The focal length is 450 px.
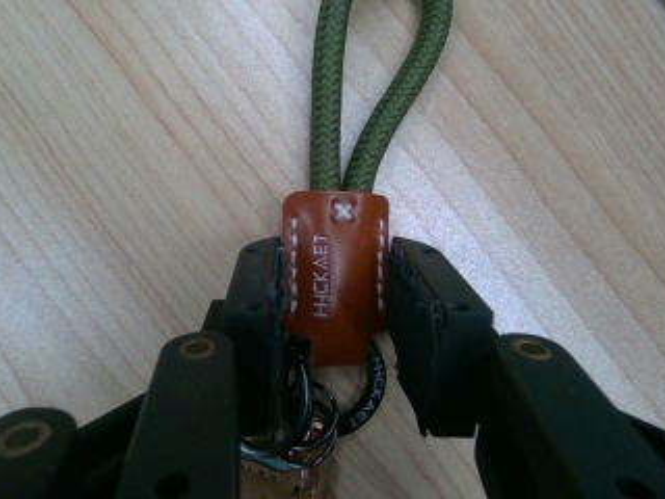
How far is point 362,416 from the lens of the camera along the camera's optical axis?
11.0 cm

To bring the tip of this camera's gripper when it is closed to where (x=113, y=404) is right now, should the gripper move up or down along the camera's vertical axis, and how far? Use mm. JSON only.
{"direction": "down", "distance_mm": 32}

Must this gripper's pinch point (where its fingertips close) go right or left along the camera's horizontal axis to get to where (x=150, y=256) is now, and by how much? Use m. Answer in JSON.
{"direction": "left", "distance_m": 0.046}

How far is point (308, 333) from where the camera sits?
3.48 inches

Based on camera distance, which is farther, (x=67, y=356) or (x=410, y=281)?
(x=67, y=356)

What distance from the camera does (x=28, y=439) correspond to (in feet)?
0.171

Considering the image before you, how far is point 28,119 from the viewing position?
10.9cm

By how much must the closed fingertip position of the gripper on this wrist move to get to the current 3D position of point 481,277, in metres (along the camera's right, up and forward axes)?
(0.036, -0.001, 0.002)

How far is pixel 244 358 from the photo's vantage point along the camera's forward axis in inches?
2.85

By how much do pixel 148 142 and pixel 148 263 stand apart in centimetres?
3.0

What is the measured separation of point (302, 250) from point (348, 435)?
0.052 metres

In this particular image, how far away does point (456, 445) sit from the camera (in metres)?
0.112

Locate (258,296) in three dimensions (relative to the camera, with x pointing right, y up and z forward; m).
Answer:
(-0.012, -0.008, 0.073)

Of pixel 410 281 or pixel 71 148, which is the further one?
pixel 71 148

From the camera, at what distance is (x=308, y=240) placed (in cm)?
8.7

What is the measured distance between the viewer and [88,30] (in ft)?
0.364

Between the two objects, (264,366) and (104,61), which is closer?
(264,366)

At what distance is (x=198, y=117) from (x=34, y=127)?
0.139ft

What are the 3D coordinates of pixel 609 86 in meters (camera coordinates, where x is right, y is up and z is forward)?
(0.070, 0.041, 0.119)

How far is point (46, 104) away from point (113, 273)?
0.153ft

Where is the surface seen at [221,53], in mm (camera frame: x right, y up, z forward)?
(-28, 50, 113)

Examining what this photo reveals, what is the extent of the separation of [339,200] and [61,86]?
8.1 cm

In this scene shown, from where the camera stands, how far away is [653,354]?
4.59 inches

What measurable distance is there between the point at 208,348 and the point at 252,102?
0.069 m

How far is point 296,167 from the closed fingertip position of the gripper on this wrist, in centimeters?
2.9
